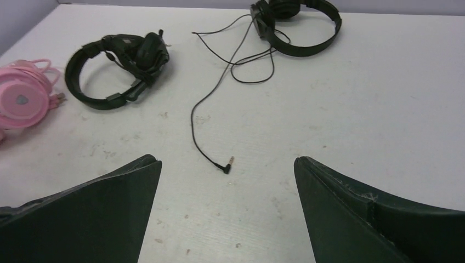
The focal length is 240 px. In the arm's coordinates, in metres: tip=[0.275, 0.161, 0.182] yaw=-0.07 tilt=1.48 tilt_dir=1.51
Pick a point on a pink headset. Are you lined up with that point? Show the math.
Pink headset: at (28, 99)
Spot straight below the gripper: (247, 227)
Error right in the picture ≈ -0.359 m
Error up in the picture ≈ 0.201 m
Picture right, in the arm's axes = (cos(yaw), sin(yaw)) = (cos(-0.07), sin(-0.07)) = (0.998, -0.070)
Picture up, in the arm's axes = (-sin(yaw), cos(yaw)) = (0.070, 0.998)
Move = error right × picture right + error up × picture up = -0.359 × (0.998, -0.070) + 0.201 × (0.070, 0.998) = (-0.344, 0.226) m
New position = tip + move = (0.275, 0.161) + (-0.344, 0.226) = (-0.069, 0.387) m
Distance to move = √((-0.344)² + 0.226²) = 0.412 m
Lined up (within 0.02 m)? 0.412 ≥ 0.02, so no
